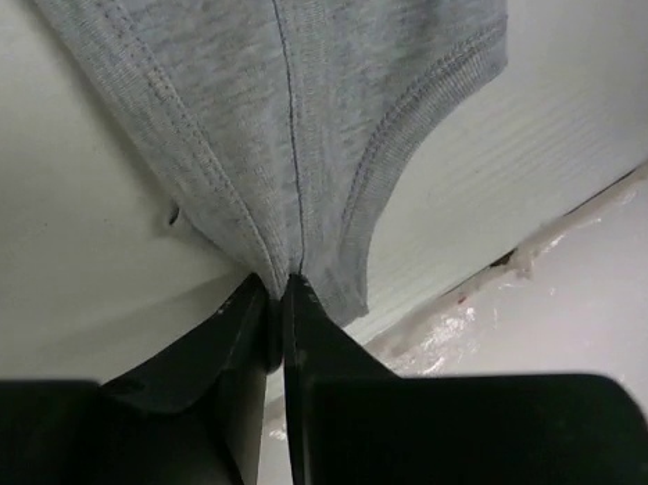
* **estimated 3D distance, the shirt seen at 275,53 to the spot at 475,180:** 3.3 inches
* **viewer distance to the spot at 444,65:** 6.0 inches
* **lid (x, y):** lid not visible
